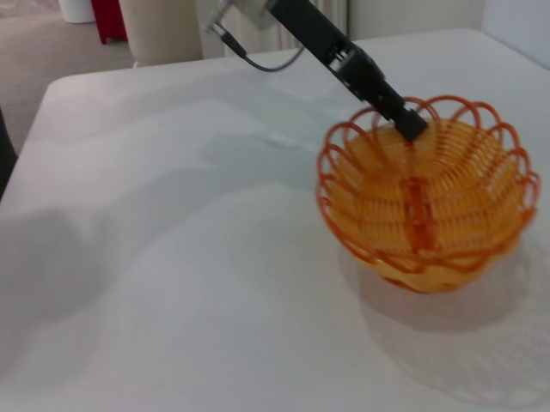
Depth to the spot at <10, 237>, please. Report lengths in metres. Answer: Roughly 0.408 metres.
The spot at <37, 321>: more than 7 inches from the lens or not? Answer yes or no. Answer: yes
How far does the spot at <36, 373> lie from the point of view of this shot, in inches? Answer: Depth: 11.8 inches.
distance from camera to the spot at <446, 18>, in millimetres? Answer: The camera is 882 millimetres from the spot at <446, 18>.
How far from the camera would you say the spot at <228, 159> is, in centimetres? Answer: 48.8 centimetres.
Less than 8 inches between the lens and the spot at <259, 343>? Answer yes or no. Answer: no
